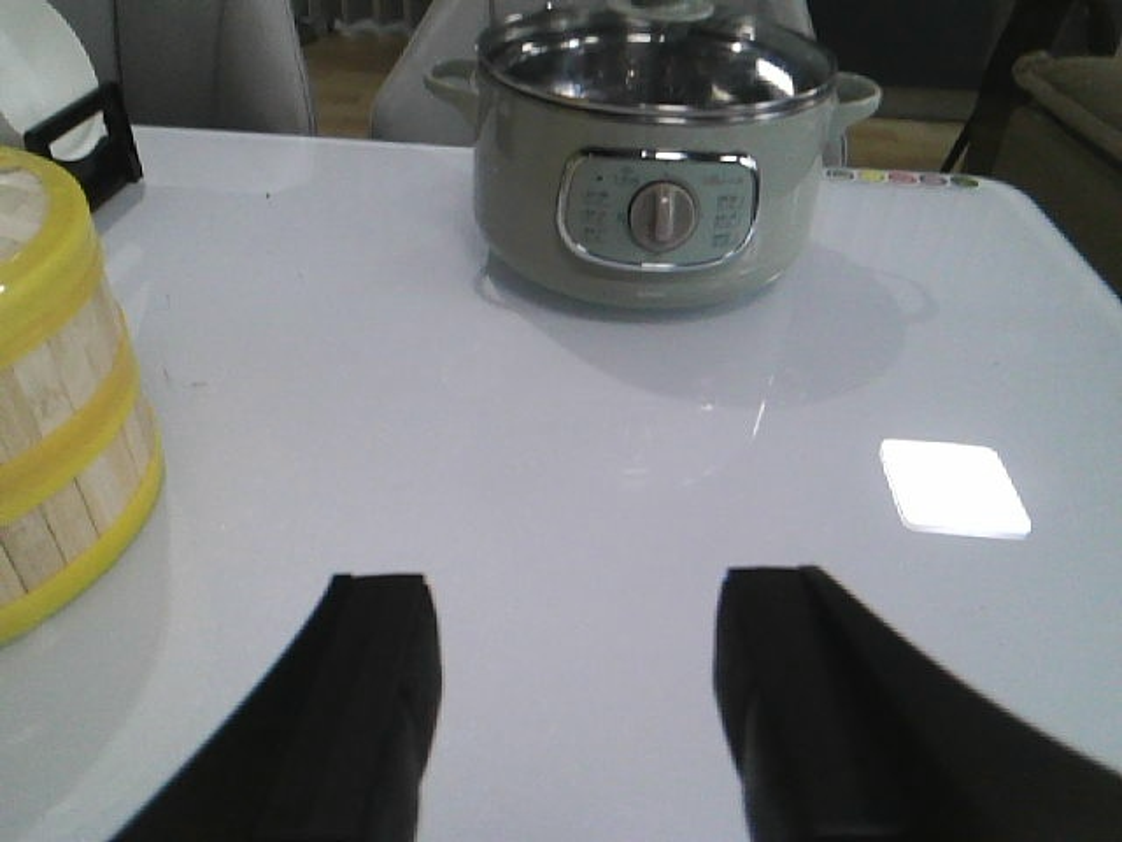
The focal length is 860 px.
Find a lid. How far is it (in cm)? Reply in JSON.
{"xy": [582, 42], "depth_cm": 59.7}
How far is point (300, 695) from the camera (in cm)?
8.7
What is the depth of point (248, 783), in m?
0.074
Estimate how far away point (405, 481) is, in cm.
44.6
